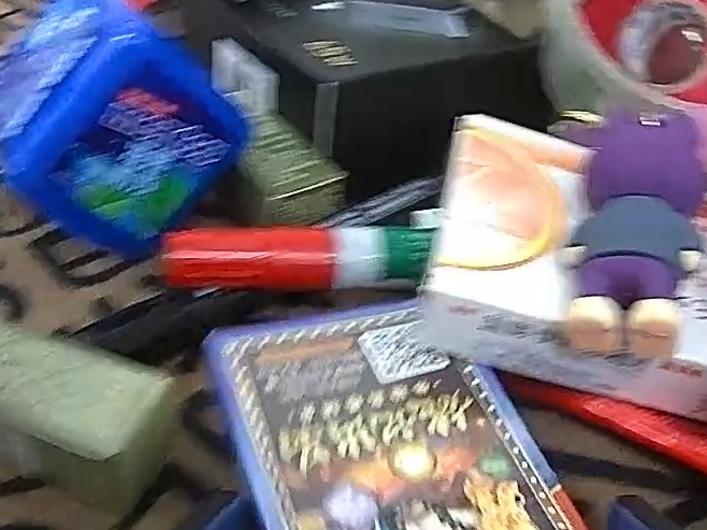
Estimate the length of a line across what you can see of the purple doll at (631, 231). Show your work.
Actual size ≈ 2.6 cm
Endpoints: (580, 225), (700, 240)
Apparent size = √((700 − 580)² + (240 − 225)²) = 121 px
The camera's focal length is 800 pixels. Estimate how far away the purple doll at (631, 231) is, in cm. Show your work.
Distance from the camera = focal length × actual size / apparent size = 800 × 2.6 / 121 = 17.2 cm
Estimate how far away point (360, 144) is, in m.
0.228
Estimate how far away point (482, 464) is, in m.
0.138
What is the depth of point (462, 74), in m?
0.237
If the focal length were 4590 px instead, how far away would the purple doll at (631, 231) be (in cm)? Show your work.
Distance from the camera = focal length × actual size / apparent size = 4590 × 2.6 / 121 = 98.6 cm
